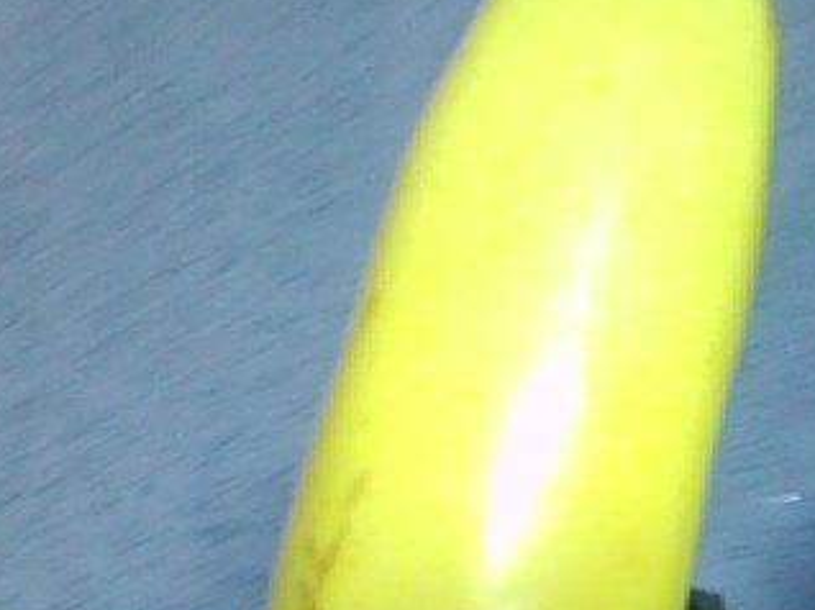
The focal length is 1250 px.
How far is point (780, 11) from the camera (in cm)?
48.8
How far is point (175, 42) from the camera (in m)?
0.43
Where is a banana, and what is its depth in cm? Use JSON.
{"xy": [485, 567], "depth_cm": 10.2}
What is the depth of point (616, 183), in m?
0.11
